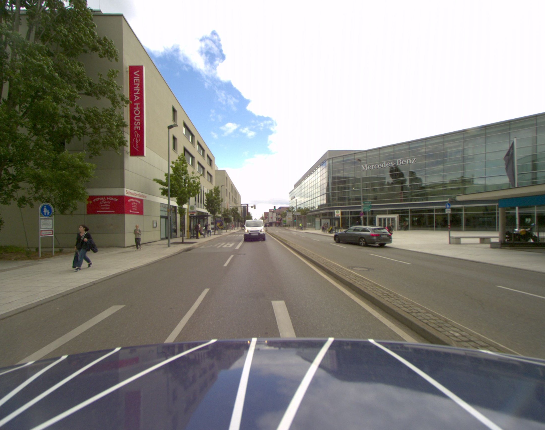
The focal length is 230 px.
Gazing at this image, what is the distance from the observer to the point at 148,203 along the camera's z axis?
55.8 feet

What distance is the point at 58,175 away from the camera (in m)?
9.00

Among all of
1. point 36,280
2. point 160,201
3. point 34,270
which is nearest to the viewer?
point 36,280

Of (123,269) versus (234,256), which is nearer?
(123,269)

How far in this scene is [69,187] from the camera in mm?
11833

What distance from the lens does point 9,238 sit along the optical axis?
12.9 m

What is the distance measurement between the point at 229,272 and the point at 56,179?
8911 mm

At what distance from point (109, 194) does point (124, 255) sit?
4673mm

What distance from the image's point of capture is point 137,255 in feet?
38.0

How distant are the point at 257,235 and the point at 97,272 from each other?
14.0m

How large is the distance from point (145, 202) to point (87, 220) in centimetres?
393

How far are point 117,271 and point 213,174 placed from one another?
3707 cm

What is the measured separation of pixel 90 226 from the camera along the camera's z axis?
13458 millimetres

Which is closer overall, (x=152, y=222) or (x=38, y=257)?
(x=38, y=257)

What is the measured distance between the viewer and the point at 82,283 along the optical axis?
6072 mm

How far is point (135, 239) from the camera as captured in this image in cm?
1273

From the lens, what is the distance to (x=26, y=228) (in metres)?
13.0

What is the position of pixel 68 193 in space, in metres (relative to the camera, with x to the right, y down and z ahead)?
(-11.23, -1.18, 11.24)

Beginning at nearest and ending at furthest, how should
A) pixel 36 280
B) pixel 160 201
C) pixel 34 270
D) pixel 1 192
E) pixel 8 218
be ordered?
pixel 36 280, pixel 34 270, pixel 1 192, pixel 8 218, pixel 160 201

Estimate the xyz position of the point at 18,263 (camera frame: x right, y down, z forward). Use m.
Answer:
(-11.12, 2.10, 8.64)

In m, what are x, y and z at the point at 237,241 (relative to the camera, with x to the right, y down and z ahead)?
(-3.88, 2.56, 21.77)

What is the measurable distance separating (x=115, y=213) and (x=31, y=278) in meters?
7.86

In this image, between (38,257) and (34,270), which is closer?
(34,270)
